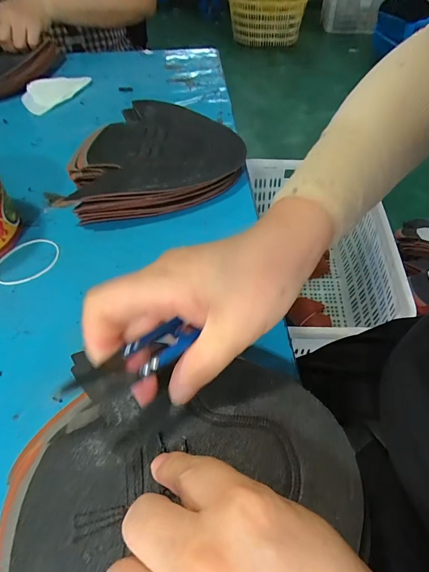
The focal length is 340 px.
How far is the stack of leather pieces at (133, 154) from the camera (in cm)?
39.9
